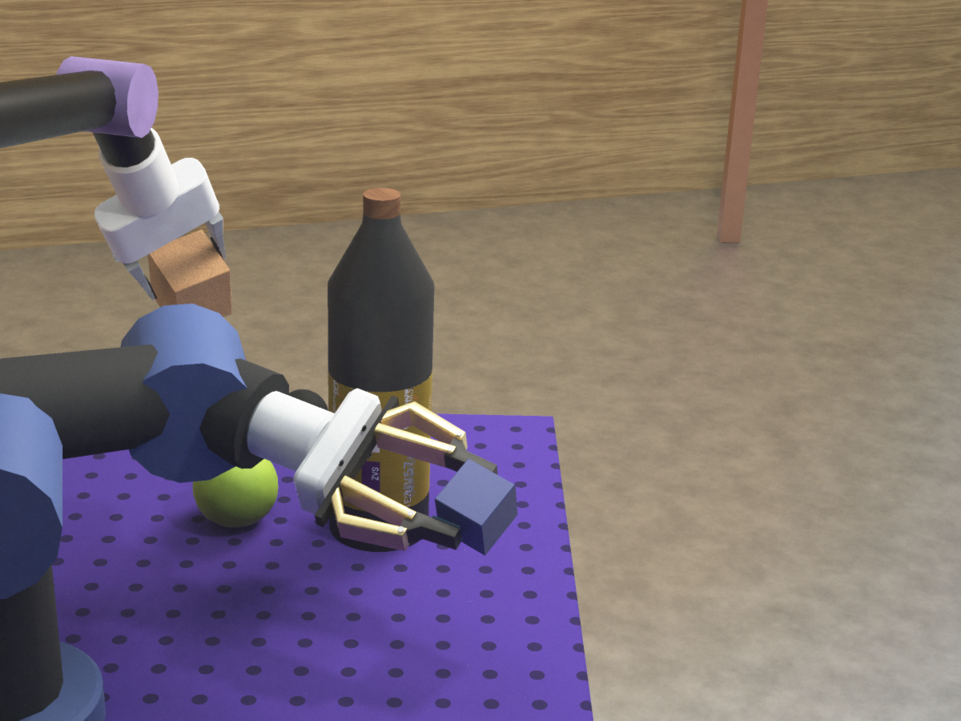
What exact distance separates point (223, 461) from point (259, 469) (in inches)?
6.54

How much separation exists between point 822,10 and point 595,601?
2.356m

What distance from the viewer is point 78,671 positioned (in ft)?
3.747

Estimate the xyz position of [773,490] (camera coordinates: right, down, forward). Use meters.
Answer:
(0.553, 0.246, 2.980)

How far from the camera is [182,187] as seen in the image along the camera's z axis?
60.51 inches

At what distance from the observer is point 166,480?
1459 millimetres

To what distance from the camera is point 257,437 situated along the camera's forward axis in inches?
46.44

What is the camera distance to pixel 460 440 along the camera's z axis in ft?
3.847

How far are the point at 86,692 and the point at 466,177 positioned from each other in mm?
3216

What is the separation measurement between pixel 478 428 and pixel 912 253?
280.1 centimetres

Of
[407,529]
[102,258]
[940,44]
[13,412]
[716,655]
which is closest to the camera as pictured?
[13,412]

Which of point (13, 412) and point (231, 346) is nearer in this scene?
point (13, 412)

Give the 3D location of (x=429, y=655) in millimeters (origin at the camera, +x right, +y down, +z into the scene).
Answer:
(-40, 230, 1232)

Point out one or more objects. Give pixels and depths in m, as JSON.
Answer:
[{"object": "bottle", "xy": [382, 345], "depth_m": 1.277}, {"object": "cube", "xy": [478, 505], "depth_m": 1.124}]

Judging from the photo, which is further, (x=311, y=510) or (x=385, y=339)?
(x=385, y=339)

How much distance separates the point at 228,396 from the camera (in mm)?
1176

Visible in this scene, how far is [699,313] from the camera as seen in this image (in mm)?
3714

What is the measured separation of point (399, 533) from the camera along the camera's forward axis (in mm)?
1125
